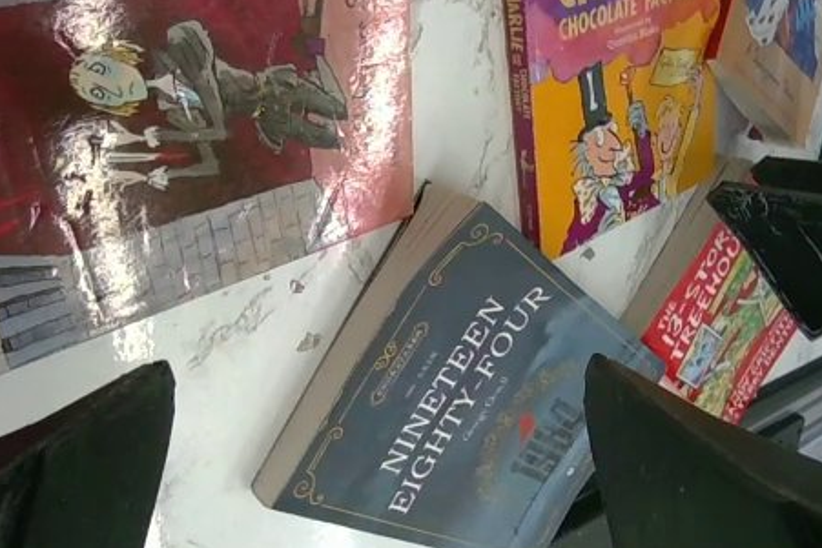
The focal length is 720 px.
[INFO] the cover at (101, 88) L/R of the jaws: left
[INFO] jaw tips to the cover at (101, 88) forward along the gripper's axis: 85 millimetres
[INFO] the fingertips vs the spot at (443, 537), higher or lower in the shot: higher
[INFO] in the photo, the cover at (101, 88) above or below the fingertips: above
